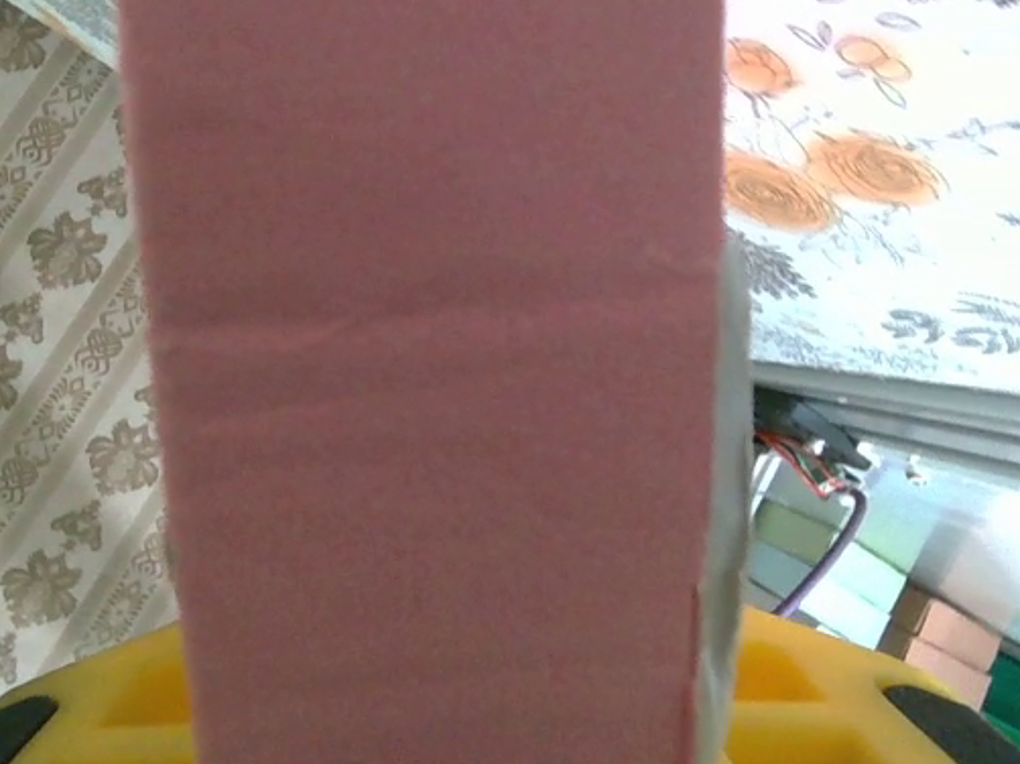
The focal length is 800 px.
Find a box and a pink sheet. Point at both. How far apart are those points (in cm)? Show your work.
Box: pixel (931, 620), depth ~ 79.6 cm
Pink sheet: pixel (421, 68), depth ~ 4.7 cm
Difference in the image plane ~ 59.3 cm
Depth difference = 79.6 - 4.7 = 74.9 cm
Distance = sqrt(difference in the image plane**2 + depth difference**2) = sqrt(59.3**2 + 74.9**2) = 95.5 cm
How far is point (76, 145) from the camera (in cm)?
71.3
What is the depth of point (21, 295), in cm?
70.3
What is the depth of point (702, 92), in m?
0.05
